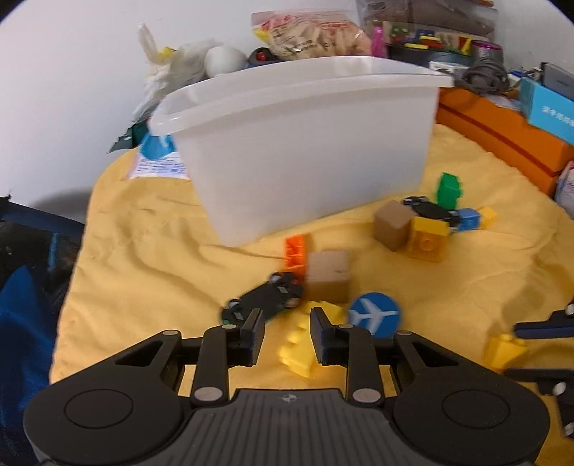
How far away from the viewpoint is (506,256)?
0.196 meters

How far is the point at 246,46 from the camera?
525 millimetres

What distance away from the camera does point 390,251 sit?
0.739ft

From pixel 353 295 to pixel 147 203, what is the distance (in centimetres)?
28.3

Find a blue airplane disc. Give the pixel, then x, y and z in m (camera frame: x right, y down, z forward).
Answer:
(375,315), at (0.063, 0.043, 0.179)

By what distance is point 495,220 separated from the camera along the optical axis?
8.89 inches

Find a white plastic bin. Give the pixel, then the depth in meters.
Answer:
(301, 143), 0.198 meters

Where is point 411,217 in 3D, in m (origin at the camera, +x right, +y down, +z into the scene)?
(0.109, -0.033, 0.215)

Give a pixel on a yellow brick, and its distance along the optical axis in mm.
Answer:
(299, 344), 163 mm

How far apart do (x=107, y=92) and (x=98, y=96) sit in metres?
0.030

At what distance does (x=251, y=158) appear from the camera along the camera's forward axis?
19.6 centimetres

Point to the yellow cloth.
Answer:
(143, 251)

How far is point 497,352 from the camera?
0.132 m

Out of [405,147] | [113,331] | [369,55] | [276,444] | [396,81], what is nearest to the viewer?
[276,444]

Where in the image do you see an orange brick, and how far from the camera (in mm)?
(295,252), 219 mm

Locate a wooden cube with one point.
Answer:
(328, 281)

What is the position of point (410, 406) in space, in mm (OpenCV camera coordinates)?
(30, 37, 52)

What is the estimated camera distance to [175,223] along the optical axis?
28.2 centimetres

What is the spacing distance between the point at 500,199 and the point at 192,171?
13.51 inches

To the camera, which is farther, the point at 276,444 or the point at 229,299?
the point at 229,299

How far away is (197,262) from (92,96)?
25.76 inches

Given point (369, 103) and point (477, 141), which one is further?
point (477, 141)

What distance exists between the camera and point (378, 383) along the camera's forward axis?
6.4 cm
